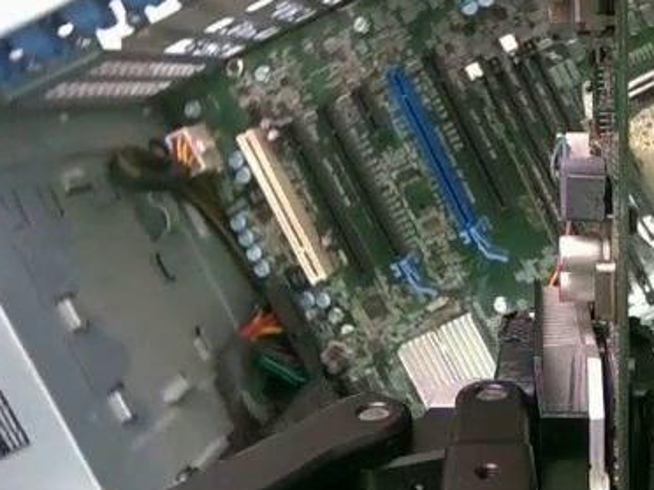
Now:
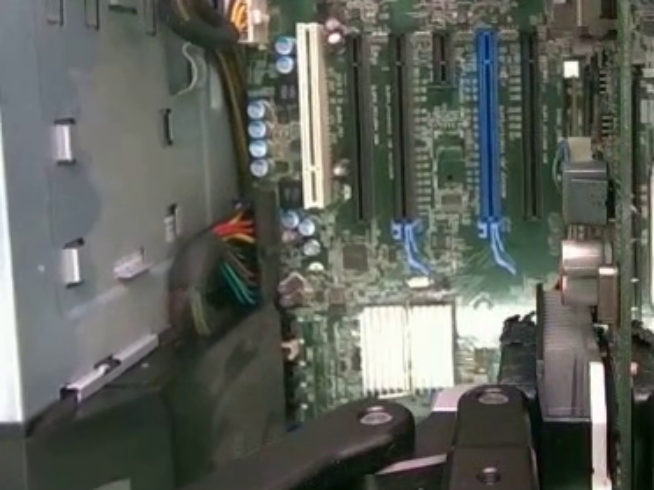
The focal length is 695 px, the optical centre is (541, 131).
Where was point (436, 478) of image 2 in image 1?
on the gripper
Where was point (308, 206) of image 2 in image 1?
[314, 281]
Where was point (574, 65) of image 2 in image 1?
[475, 66]
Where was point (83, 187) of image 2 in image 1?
[105, 342]
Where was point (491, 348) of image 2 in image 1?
hidden
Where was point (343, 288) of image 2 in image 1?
[377, 337]
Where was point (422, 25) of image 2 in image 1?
[341, 90]
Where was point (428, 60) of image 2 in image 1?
[358, 117]
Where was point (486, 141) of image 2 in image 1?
[435, 163]
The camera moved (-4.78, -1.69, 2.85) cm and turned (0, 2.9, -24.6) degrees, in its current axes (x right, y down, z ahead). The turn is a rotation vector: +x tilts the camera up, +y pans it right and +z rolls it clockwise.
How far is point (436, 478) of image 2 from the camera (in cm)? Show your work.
Same point in image 1: it moves with the camera, so can't triangulate
Depth by eye ≈ 9.5 cm
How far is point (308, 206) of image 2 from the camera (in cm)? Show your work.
Same point in image 1: (314, 281)
Lens distortion: small
Without the rotation = (314, 281) rotated by (0, -2.9, 24.6) degrees = (232, 166)
Parallax in x = 232 - 308 = -76 px
Pixels from centre = 232 - 541 = -309 px
Depth = (focal length * move right - pixels from centre * move ahead) / parallax = (695 * (-4.78) - (-309) * 2.85) / (-76) = (-3322.1 - (-880.65)) / (-76) = -2441.45 / (-76) = 32.1 cm
